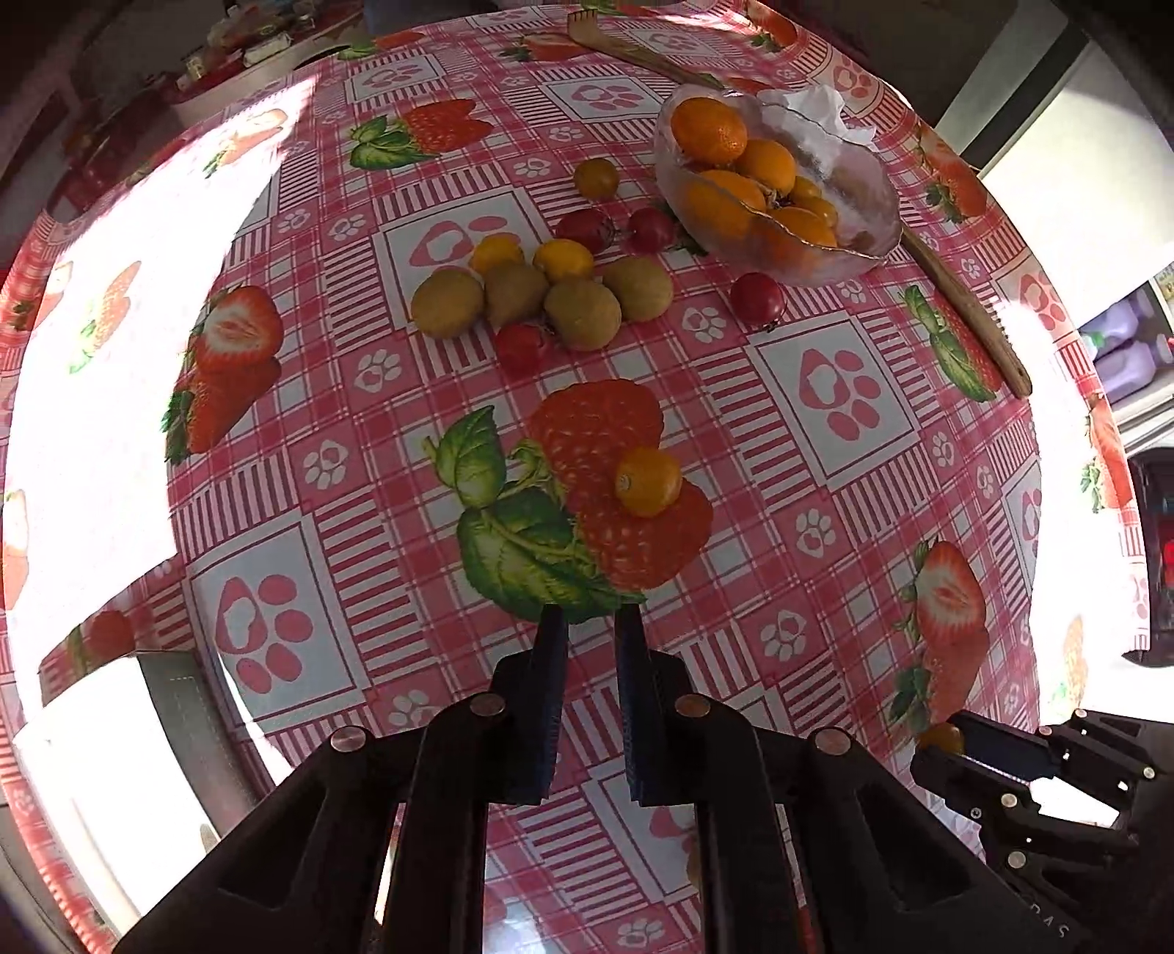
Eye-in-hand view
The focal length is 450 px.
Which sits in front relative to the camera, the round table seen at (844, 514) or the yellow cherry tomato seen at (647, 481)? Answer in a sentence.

Comparing the round table seen at (844, 514) with the yellow cherry tomato seen at (647, 481), the nearer to the camera is the yellow cherry tomato.

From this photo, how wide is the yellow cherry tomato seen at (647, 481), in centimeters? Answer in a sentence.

The physical width of the yellow cherry tomato seen at (647, 481) comes out to 2.2 centimeters.

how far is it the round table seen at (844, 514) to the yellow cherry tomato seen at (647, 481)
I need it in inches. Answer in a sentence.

The yellow cherry tomato seen at (647, 481) lies at a distance from the round table seen at (844, 514) of about 3.4 inches.

